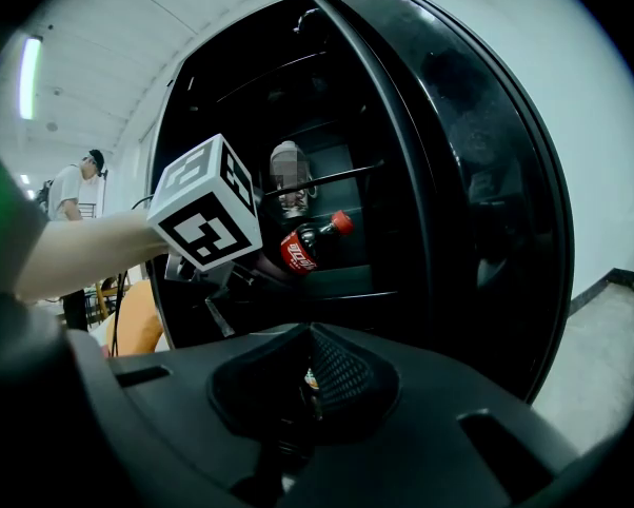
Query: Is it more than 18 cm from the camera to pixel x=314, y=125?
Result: Yes
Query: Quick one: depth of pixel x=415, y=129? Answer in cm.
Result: 7.7 cm
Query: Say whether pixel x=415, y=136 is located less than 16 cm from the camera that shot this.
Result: Yes
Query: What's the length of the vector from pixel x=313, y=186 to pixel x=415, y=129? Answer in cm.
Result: 12.5 cm
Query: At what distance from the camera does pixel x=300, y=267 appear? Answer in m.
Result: 0.201 m
